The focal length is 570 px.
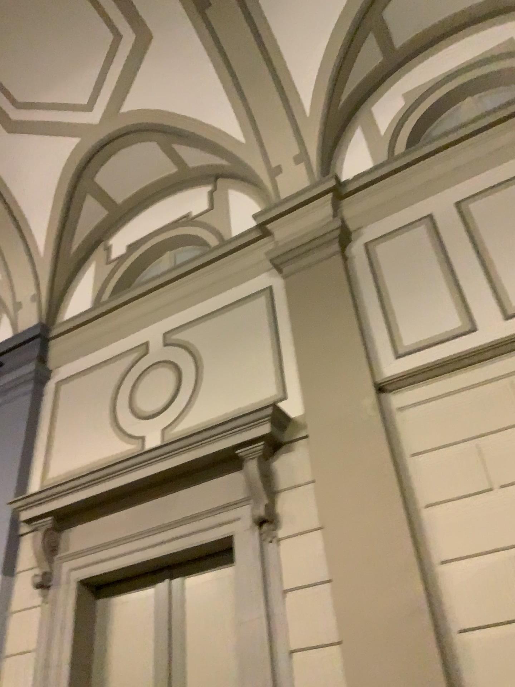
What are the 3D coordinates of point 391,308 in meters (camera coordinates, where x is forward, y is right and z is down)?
(4.45, 1.05, -0.22)

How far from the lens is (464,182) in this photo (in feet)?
15.5

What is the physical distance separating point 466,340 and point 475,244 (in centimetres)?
84

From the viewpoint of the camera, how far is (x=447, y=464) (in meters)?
3.62

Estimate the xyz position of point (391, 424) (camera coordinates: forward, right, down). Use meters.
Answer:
(3.92, 0.92, 0.60)

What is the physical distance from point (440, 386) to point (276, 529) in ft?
4.90

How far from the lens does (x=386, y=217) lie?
4.98 m

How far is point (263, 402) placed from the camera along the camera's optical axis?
4.34m

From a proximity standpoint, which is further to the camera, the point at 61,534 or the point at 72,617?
the point at 61,534

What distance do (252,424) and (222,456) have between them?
0.46m

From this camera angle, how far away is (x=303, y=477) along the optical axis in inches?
162

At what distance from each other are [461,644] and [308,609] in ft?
3.08

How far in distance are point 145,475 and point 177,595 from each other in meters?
0.96

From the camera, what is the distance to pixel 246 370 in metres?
4.97

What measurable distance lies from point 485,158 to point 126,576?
455cm

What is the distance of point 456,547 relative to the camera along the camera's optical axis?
3346 mm

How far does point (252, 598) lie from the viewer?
405cm

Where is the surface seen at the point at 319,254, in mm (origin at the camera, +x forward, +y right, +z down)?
(4988, 546, -710)

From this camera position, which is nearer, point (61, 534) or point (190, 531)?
point (190, 531)

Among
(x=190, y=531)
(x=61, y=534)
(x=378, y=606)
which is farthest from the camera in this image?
(x=61, y=534)

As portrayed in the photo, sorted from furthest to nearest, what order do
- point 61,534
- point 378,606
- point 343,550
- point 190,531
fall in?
point 61,534 → point 190,531 → point 343,550 → point 378,606

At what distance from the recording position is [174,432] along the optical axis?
497 centimetres
